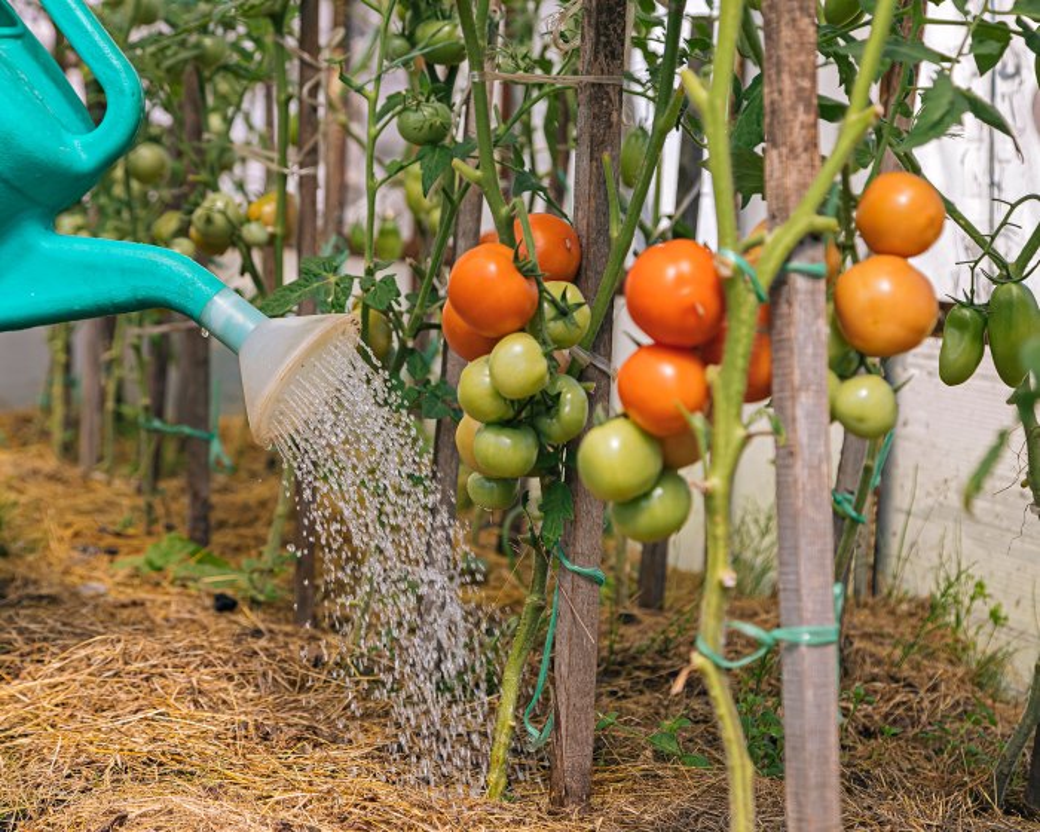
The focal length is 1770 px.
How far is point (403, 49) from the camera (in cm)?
158.9
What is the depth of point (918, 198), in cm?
108.8
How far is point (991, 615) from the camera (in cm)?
183.2
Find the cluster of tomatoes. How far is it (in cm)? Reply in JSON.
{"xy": [664, 391], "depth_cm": 109.5}
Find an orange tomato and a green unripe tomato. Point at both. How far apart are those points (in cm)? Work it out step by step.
Orange tomato: at (884, 306), depth: about 107.3 cm
Green unripe tomato: at (1011, 329), depth: about 128.6 cm
Offset across the image: about 13.6 cm
Depth offset = 128.6 - 107.3 = 21.3 cm
Total distance = sqrt(offset across the image^2 + depth offset^2) = sqrt(13.6^2 + 21.3^2) = 25.3 cm
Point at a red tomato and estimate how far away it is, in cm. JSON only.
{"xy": [676, 293], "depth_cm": 109.0}
